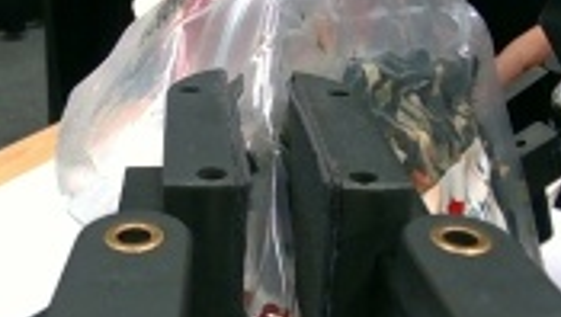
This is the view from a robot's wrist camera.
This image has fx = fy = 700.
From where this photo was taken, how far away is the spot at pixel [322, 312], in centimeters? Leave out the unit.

8.8

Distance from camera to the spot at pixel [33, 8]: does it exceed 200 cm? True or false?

true

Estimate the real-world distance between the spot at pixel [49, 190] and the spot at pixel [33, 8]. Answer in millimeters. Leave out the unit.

2406

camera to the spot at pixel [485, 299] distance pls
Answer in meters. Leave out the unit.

0.068

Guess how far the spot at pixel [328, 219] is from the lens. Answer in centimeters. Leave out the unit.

8.3

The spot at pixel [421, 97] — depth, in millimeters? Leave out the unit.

117

